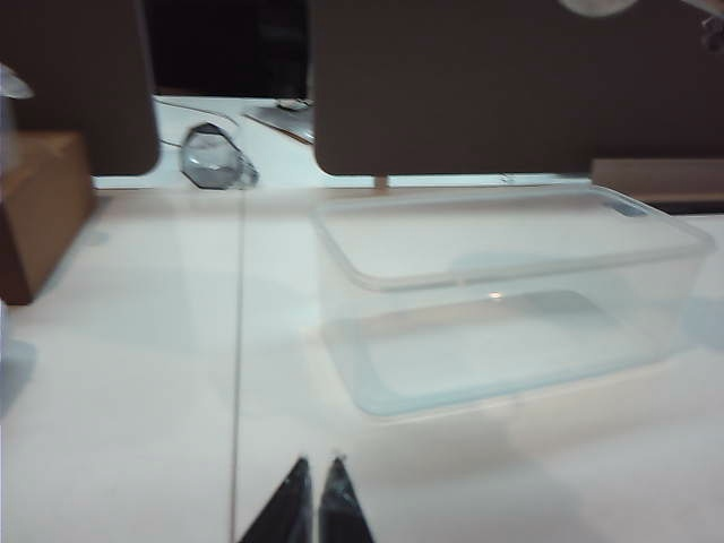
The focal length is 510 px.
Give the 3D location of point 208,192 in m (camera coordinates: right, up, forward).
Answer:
(-0.217, 0.107, 0.685)

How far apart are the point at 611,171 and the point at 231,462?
0.703m

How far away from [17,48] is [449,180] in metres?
0.566

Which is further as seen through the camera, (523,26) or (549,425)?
(523,26)

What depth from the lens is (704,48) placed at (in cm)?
73.7

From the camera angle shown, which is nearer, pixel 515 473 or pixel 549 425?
pixel 515 473

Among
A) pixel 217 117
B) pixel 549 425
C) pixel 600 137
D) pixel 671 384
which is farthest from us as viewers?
pixel 217 117

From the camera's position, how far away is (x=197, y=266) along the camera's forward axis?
502mm

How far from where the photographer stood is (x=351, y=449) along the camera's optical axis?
12.25 inches

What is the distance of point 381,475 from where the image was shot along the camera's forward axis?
29.5cm

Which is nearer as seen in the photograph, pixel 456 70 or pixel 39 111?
pixel 39 111

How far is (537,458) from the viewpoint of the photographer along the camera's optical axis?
315mm

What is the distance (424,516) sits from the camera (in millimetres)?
274

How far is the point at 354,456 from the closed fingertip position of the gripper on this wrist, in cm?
22.4

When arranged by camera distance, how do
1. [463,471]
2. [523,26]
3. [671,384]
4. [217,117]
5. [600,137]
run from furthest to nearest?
[217,117]
[600,137]
[523,26]
[671,384]
[463,471]

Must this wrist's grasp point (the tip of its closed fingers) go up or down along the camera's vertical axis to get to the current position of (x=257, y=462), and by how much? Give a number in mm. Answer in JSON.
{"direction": "down", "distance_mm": 72}

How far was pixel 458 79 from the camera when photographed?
27.08 inches

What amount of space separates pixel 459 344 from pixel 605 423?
11.8 cm

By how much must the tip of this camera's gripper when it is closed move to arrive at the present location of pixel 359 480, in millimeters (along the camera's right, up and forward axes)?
(2, -80, 197)

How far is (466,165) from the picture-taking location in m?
0.753

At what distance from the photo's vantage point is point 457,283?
11.75 inches

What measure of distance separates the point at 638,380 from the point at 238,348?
0.998 feet

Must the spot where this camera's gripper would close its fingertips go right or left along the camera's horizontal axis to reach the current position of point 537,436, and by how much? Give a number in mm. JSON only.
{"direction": "right", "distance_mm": 116}

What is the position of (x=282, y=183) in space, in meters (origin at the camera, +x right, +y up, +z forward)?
(-0.129, 0.128, 0.740)

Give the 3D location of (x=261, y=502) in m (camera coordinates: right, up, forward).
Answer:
(-0.058, -0.122, 0.275)

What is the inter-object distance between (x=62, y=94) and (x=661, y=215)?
0.622 meters

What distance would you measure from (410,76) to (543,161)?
249mm
